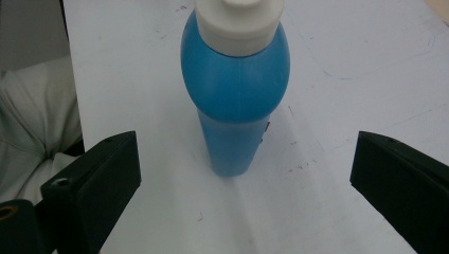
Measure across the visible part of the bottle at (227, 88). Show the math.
Physical size ≈ 4.4 cm
Edges: (186, 88), (285, 88)
Apparent size = 285 - 186 = 99 px
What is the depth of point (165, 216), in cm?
23.1
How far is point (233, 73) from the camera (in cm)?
9.3
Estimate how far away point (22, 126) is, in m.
0.41
